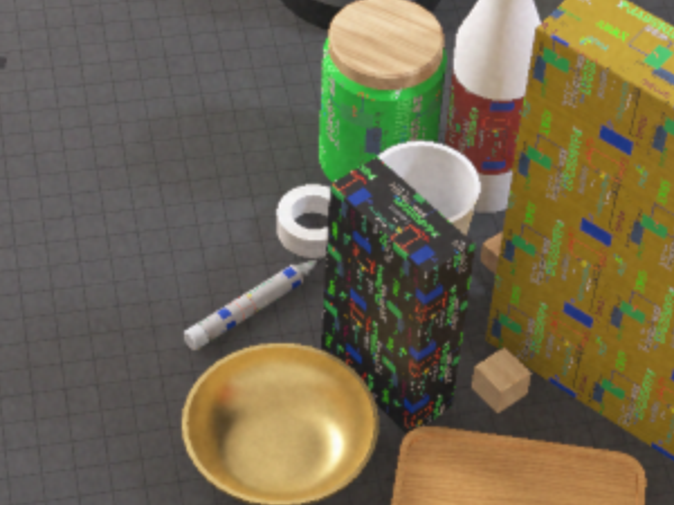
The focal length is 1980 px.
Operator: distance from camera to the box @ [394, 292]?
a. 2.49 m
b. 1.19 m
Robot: b
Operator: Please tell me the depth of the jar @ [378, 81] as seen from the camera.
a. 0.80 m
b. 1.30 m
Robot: b
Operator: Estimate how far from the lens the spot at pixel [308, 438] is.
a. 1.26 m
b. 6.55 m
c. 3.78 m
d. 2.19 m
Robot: a
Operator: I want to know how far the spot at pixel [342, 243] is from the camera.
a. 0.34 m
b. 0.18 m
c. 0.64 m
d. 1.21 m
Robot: d
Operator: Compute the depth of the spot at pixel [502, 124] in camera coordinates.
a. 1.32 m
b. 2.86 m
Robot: a
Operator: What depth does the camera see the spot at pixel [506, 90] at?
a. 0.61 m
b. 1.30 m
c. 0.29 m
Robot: b
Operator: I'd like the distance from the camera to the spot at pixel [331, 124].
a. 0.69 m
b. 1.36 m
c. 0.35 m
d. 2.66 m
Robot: b
